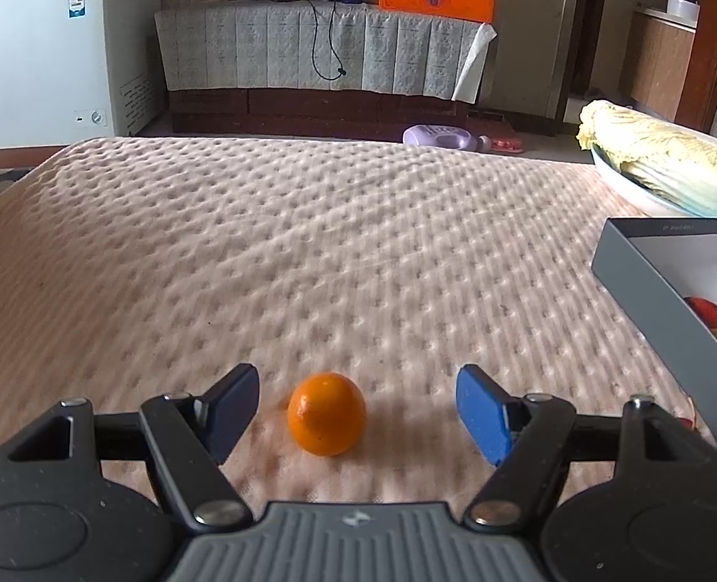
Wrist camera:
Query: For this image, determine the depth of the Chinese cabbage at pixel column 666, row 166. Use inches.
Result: 15.0 inches
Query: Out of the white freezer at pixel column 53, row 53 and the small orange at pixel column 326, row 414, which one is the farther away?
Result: The white freezer
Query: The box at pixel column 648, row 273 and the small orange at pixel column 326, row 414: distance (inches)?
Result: 8.1 inches
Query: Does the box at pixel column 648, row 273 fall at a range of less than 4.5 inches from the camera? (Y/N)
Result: N
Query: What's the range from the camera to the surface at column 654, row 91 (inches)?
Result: 100.7 inches
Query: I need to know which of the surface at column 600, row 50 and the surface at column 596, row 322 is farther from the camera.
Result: The surface at column 600, row 50
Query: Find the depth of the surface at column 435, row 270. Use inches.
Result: 11.7 inches
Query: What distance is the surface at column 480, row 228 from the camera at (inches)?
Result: 13.5 inches
